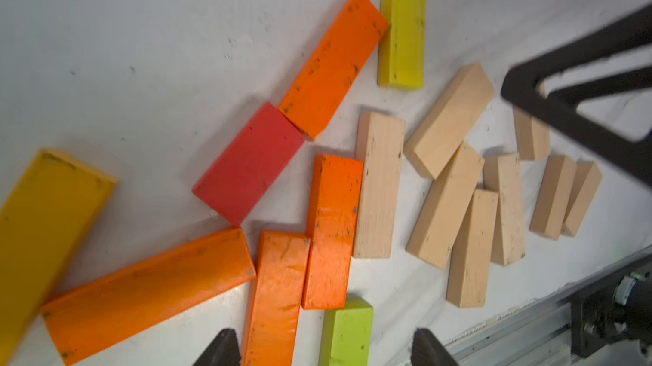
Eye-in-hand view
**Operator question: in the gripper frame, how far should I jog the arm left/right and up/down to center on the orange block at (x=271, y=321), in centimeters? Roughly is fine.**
Left 3 centimeters, then down 5 centimeters.

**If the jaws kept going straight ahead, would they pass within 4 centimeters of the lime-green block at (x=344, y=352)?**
No.

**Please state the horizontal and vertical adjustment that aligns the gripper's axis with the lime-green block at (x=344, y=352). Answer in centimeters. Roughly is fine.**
Right 2 centimeters, then down 9 centimeters.

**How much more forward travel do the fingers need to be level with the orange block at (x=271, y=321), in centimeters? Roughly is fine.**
~5 centimeters.

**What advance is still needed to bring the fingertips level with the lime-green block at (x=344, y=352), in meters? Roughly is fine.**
~0.06 meters.

